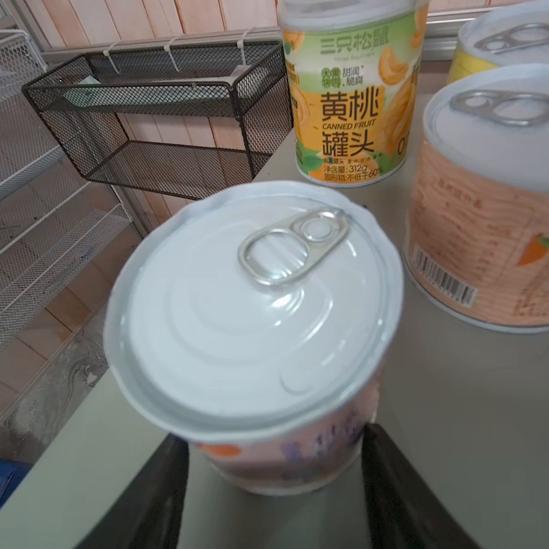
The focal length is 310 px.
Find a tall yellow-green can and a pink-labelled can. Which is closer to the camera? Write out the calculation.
Tall yellow-green can: pixel (545, 31), depth ≈ 13.6 cm
Pink-labelled can: pixel (252, 317), depth ≈ 7.4 cm
Depths: 7.4 < 13.6
Closer: pink-labelled can
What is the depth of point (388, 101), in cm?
15.7
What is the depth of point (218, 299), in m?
0.078
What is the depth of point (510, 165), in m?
0.087
